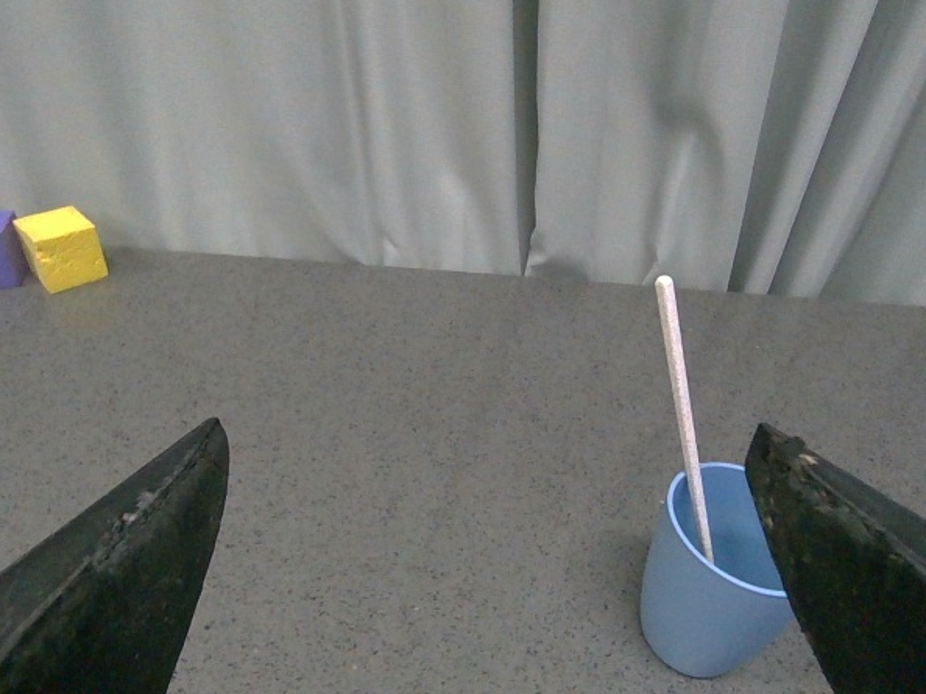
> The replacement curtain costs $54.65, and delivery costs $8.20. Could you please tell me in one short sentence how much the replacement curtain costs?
The replacement curtain costs $54.65.
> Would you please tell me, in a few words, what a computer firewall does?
Filters network traffic
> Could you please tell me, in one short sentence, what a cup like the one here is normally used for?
A cup is normally used for holding drinks.
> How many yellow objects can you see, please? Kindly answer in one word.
One
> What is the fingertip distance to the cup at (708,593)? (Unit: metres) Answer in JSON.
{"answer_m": 0.242}
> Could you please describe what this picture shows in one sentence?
A light blue cup with a pale stick in it stands on a speckled grey surface between two dark gripper fingers, with a yellow block and a purple object at the far left and a grey curtain behind.
